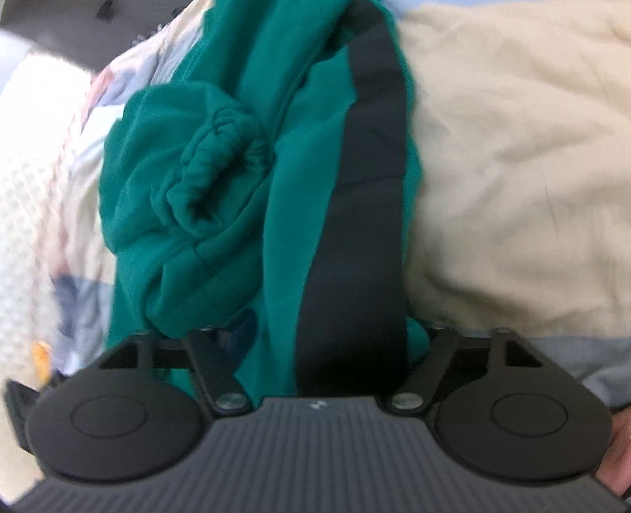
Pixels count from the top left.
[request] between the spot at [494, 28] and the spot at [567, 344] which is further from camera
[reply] Of the spot at [494, 28] and the spot at [567, 344], the one sitting further away is the spot at [494, 28].
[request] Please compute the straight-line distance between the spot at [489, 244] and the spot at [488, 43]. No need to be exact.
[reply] The distance separating the spot at [489, 244] and the spot at [488, 43] is roughly 5 inches.
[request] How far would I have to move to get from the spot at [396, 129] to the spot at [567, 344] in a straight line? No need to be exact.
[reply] In the real scene, the spot at [396, 129] and the spot at [567, 344] are separated by 5 inches, point to point.
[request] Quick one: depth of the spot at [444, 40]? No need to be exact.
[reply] The distance between the lens and the spot at [444, 40] is 6 inches.
